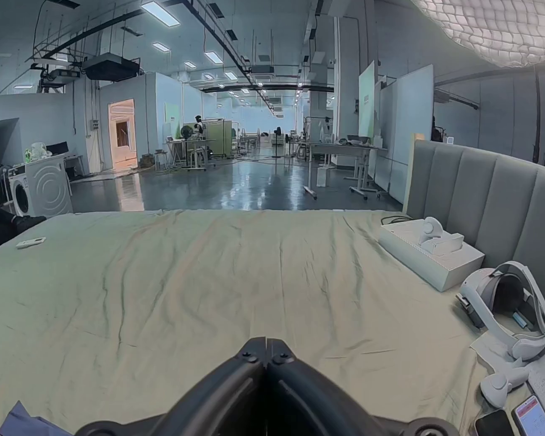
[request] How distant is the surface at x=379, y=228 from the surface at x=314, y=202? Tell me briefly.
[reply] It's about 2.233 m.
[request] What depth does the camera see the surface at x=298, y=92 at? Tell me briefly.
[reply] 6.700 m.
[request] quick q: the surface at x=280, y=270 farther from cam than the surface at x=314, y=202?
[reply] Nope
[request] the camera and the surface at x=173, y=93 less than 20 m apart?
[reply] Yep
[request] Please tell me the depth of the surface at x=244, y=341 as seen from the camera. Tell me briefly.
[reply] Roughly 0.366 m from the viewpoint.
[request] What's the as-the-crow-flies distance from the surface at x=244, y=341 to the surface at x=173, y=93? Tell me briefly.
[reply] Looks like 8.134 m.
